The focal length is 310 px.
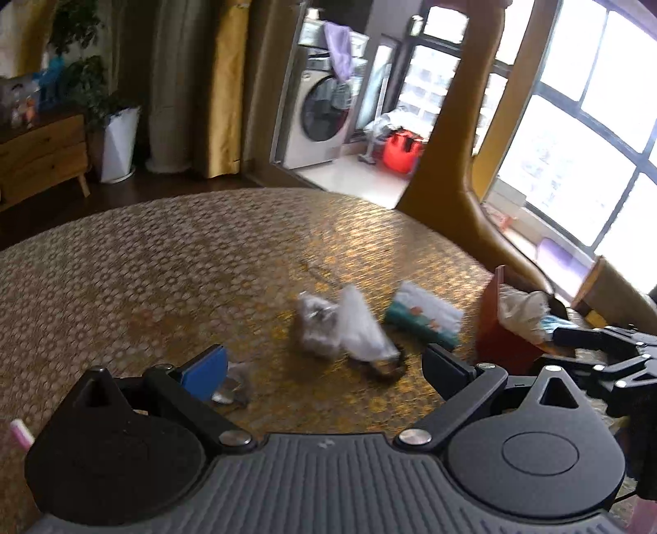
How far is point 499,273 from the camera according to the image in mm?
493

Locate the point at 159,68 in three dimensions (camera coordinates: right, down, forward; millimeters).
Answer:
(-848, -1042, 1138)

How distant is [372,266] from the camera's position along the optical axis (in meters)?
0.53

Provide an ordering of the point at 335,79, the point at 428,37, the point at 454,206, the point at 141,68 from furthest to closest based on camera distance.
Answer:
the point at 428,37 > the point at 335,79 > the point at 141,68 > the point at 454,206

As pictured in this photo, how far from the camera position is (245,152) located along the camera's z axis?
5.211 feet

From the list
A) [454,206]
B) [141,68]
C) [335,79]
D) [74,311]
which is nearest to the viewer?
[74,311]

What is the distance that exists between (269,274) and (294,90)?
1471 mm

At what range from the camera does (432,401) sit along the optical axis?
347 millimetres

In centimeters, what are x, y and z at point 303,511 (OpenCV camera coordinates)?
(-0.4, 3.8, 3.8)

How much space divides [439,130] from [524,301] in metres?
0.60

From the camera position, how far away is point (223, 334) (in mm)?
358

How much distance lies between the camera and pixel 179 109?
1.32m

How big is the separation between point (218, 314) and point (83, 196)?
1488 mm

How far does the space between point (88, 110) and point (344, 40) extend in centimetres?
151.0

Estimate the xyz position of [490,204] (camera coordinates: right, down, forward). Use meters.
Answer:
(1.254, -0.524, 2.073)

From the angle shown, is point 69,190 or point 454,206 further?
point 69,190

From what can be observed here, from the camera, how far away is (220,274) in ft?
1.41

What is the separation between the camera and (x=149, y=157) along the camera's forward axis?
60.43 inches

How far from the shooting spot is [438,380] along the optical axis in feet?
0.39

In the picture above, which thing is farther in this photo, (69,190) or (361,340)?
(69,190)

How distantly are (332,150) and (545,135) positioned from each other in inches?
68.49

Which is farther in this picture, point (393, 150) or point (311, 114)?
point (393, 150)

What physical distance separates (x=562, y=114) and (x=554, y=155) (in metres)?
0.36
